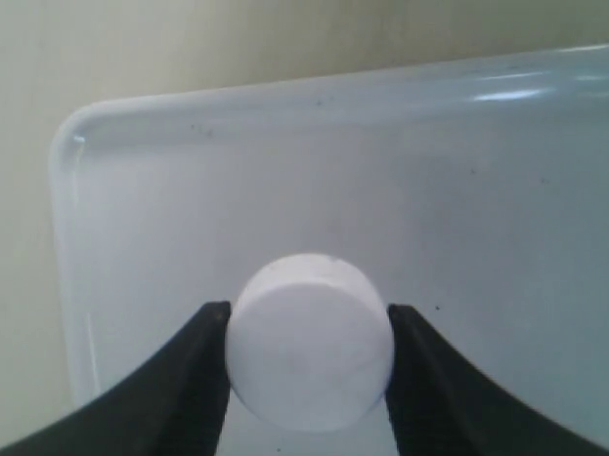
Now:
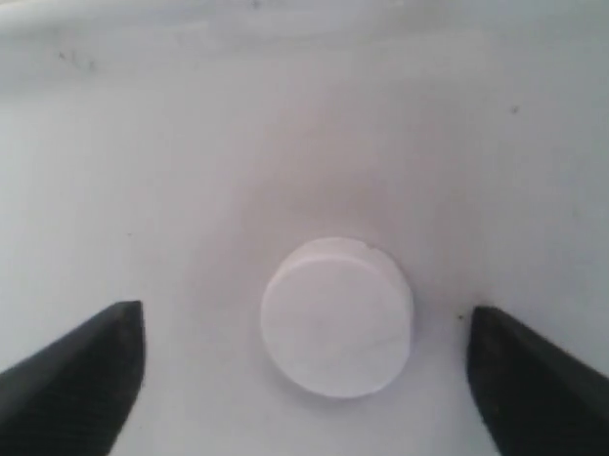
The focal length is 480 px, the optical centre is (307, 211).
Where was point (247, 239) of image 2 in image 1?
[304, 247]
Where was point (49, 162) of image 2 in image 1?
[177, 191]
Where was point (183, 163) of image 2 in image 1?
[266, 195]
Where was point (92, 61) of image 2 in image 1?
[215, 128]
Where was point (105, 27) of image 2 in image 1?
[228, 110]
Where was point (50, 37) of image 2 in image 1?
[192, 113]
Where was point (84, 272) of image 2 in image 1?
[190, 266]
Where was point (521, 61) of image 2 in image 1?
[482, 143]
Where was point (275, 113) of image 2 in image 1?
[329, 166]
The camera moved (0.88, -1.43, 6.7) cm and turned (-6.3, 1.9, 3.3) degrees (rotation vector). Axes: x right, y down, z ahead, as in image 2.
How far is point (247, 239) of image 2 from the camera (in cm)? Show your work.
Same point in image 1: (304, 247)
Lens distortion: small
With the camera's turn undone = (304, 247) rotated by (6.3, -1.9, -3.3) degrees = (289, 195)
Parallax in y = 195 - 239 = -44 px
Pixels from centre = 195 - 211 = -16 px
Depth = (focal length * move down - pixels from centre * move ahead) / parallax = (480 * (-1.43) - (-16) * 6.7) / (-44) = (-686.4 - (-107.2)) / (-44) = -579.2 / (-44) = 13.2 cm
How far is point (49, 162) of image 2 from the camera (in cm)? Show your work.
Same point in image 1: (177, 191)
Lens distortion: small
With the camera's turn undone = (177, 191) rotated by (6.3, -1.9, -3.3) degrees = (156, 145)
Parallax in x = 156 - 49 = 107 px
Pixels from centre = 156 - 307 = -151 px
Depth = (focal length * move right - pixels from centre * move ahead) / parallax = (480 * 0.88 - (-151) * 6.7) / 107 = (422.4 - (-1011.7)) / 107 = 1434.1 / 107 = 13.4 cm
